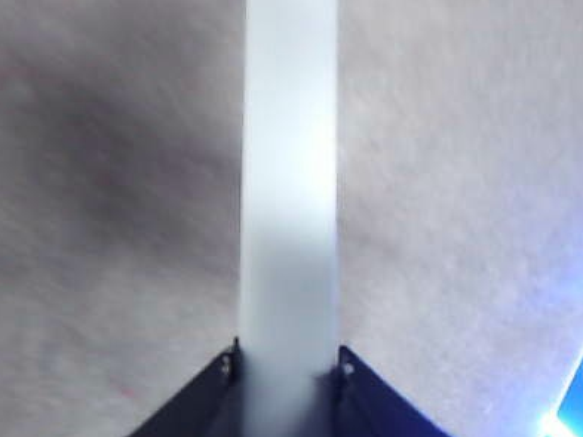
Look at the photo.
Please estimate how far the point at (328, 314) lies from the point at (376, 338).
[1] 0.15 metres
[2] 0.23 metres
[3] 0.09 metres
[1]

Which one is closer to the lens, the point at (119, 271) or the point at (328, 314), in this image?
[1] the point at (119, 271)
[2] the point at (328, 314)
[2]

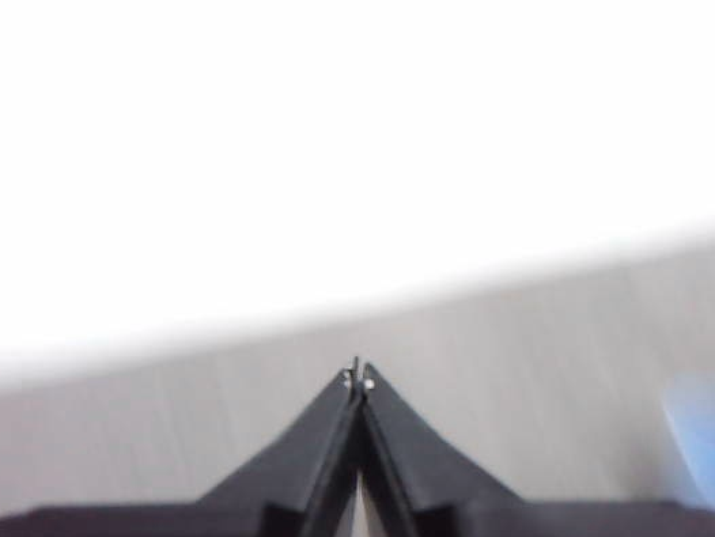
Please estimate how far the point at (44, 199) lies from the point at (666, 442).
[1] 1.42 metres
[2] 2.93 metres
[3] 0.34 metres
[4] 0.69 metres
[4]

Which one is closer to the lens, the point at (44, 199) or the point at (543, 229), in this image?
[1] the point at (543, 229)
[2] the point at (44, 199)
[2]

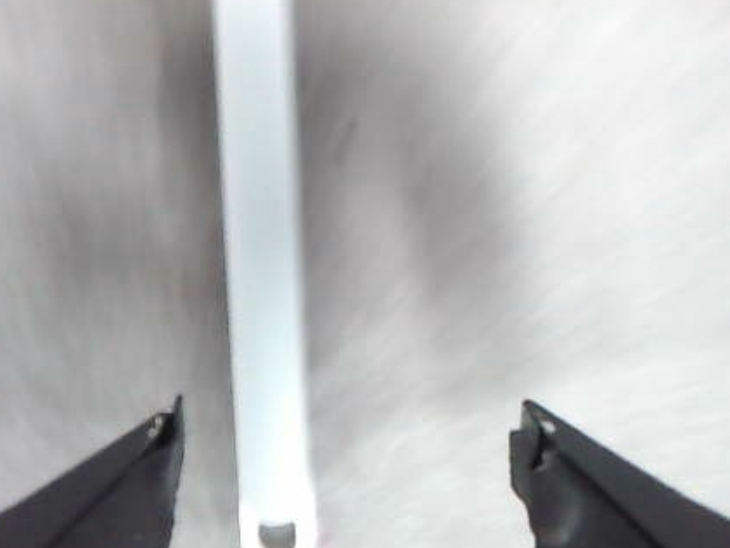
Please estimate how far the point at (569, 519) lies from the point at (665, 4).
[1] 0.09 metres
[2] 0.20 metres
[2]

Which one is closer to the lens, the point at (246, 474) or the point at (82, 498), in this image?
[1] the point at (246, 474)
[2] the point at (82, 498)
[2]

